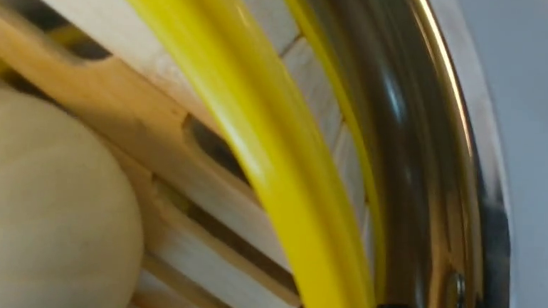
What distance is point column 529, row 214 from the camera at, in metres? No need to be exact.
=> In camera coordinates, point column 529, row 214 has a depth of 0.19 m.
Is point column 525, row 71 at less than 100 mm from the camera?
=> no
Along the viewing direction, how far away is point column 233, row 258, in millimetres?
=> The distance from the camera to point column 233, row 258 is 128 mm.
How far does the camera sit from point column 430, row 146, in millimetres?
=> Point column 430, row 146 is at a depth of 133 mm.
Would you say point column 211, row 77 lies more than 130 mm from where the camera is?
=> no
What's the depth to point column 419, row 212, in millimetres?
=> The distance between the lens and point column 419, row 212 is 136 mm.
